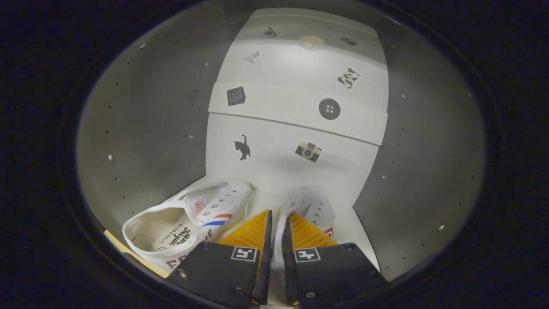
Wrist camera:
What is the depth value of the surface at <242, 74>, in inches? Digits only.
8.5

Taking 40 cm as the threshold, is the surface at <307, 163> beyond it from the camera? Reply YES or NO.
NO

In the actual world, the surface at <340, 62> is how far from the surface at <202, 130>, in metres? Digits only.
0.314

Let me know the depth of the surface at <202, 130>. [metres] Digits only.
0.249

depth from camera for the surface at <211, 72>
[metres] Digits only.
0.198

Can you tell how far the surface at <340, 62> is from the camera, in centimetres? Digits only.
18.5

